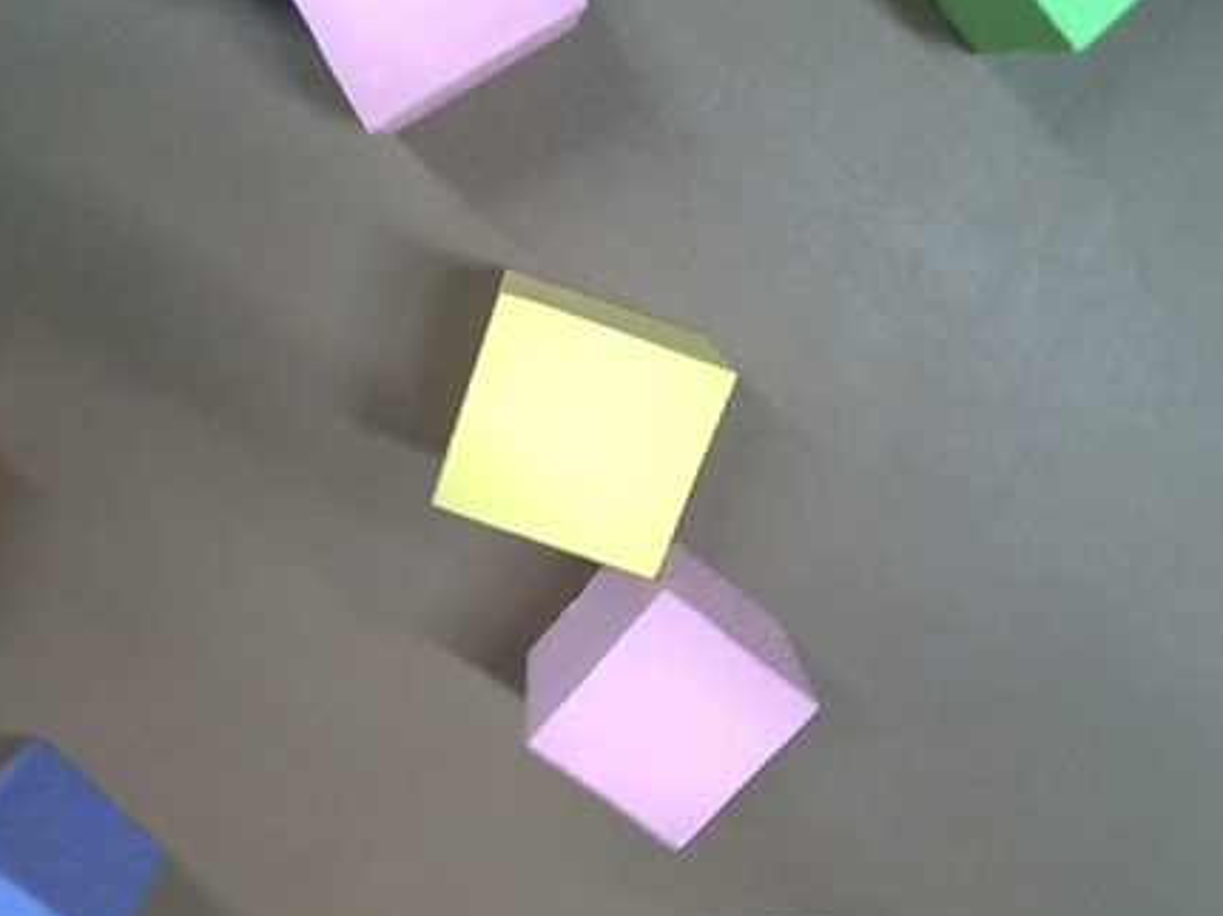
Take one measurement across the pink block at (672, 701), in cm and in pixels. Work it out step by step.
Actual size ~ 7.6 cm
Edge pixels: (570, 610), (752, 773)
Size in the image = sqrt((752 - 570)**2 + (773 - 610)**2) = 244 px
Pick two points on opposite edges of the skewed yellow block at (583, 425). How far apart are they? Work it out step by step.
Actual size ~ 6.3 cm
Edge pixels: (470, 388), (700, 464)
Size in the image = sqrt((700 - 470)**2 + (464 - 388)**2) = 242 px
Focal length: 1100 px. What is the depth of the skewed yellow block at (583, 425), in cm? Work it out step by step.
Depth = focal length * actual size / size in the image = 1100 * 6.3 / 242 = 28.6 cm
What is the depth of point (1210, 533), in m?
0.36
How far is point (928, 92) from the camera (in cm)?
31.3
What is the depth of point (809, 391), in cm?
34.3
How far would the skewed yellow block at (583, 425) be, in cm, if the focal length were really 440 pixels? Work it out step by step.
Depth = focal length * actual size / size in the image = 440 * 6.3 / 242 = 11.5 cm
